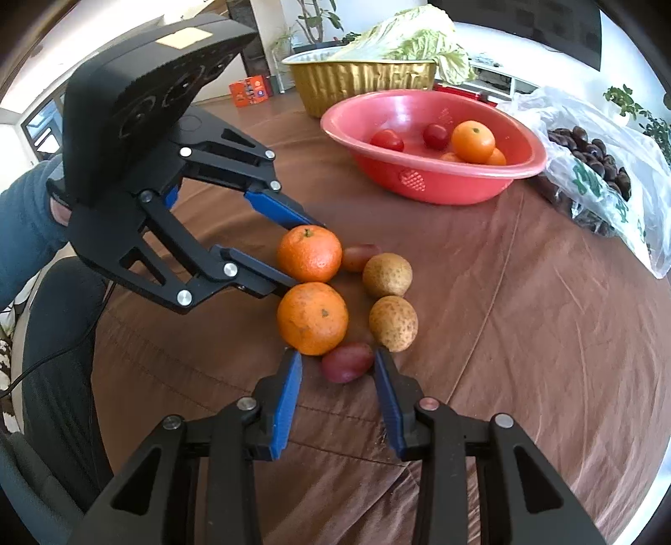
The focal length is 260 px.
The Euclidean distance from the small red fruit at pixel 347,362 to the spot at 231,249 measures 8.1 cm.
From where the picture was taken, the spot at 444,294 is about 14.3 cm away.
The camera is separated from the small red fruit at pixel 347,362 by 11.7 cm.
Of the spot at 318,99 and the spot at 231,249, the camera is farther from the spot at 318,99.
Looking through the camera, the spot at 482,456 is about 6.3 cm away.
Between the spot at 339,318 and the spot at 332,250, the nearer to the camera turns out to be the spot at 339,318.
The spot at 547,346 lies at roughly 11.3 cm from the camera.
